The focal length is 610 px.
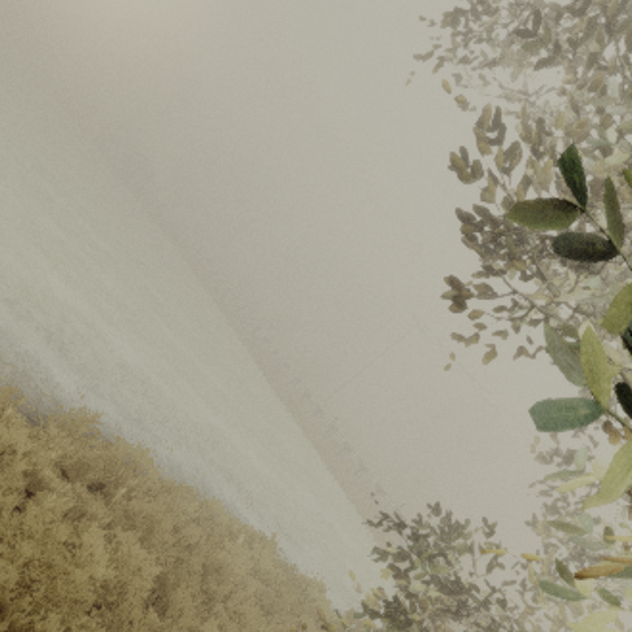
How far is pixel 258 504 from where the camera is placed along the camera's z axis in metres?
14.6

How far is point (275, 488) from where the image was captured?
17.9 meters

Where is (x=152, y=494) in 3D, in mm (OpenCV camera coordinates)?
(-2308, 2571, 8558)

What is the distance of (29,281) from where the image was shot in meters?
13.7

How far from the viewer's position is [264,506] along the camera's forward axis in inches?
589

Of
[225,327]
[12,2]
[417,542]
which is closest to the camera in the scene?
[417,542]

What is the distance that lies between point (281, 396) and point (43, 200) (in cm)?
1695

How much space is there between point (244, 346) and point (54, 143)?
17.5 meters

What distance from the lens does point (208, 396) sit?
2040 centimetres

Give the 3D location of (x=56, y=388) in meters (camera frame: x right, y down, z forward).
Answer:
(-4.11, 1.22, 9.84)

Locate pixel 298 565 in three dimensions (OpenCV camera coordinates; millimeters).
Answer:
(-385, 5674, 13316)

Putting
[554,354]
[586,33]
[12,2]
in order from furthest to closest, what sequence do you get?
[12,2]
[586,33]
[554,354]

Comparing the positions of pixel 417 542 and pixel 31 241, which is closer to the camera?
pixel 417 542

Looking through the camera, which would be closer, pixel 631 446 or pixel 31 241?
pixel 631 446

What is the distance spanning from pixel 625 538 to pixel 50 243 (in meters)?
19.7

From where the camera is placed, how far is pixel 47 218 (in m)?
21.5

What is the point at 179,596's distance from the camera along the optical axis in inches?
258

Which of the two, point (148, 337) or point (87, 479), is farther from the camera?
point (148, 337)

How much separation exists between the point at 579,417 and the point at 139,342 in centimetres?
1776

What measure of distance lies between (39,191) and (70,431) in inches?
743

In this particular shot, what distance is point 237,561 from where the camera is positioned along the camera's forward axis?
836 cm
